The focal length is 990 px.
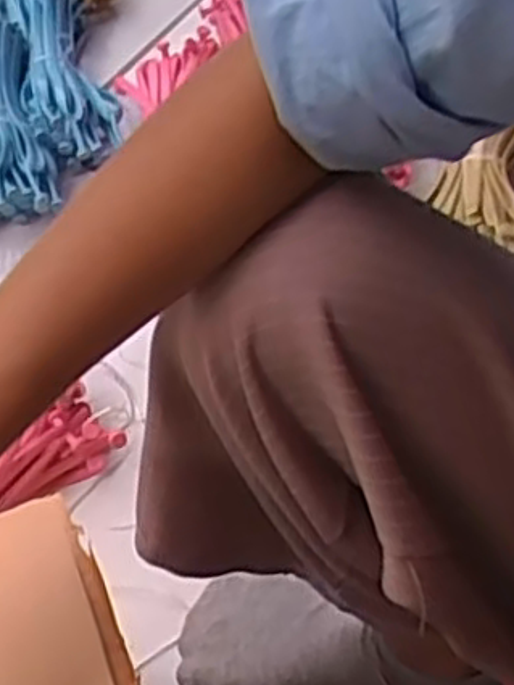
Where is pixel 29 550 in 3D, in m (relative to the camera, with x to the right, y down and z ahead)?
(-0.100, 0.091, 0.424)

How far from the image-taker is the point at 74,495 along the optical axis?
692 mm

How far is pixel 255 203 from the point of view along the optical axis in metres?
0.360

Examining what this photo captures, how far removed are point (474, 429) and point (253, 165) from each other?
0.127 m

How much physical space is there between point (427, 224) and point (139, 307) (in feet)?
0.372

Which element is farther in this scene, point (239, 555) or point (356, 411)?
point (239, 555)

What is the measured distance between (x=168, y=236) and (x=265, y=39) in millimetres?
74

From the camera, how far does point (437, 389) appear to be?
1.204ft

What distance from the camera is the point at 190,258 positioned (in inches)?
14.07

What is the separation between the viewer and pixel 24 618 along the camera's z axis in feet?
1.349

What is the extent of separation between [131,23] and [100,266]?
685mm

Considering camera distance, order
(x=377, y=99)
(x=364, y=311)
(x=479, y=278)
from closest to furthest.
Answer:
1. (x=377, y=99)
2. (x=364, y=311)
3. (x=479, y=278)

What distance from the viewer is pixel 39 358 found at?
341 mm

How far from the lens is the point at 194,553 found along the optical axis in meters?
0.531

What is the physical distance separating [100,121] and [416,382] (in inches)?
22.52

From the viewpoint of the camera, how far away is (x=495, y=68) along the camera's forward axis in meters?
0.299

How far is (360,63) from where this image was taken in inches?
12.34

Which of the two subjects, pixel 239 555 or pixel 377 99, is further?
pixel 239 555

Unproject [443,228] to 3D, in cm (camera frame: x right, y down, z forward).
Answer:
(7.1, -4.4, 38.8)

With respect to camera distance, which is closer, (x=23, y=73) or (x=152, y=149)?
(x=152, y=149)

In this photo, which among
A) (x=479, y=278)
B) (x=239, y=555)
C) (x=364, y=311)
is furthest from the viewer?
(x=239, y=555)

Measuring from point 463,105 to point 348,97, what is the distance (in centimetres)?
3.5

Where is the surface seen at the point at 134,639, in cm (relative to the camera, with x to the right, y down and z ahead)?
(-8.1, 19.7, 64.8)
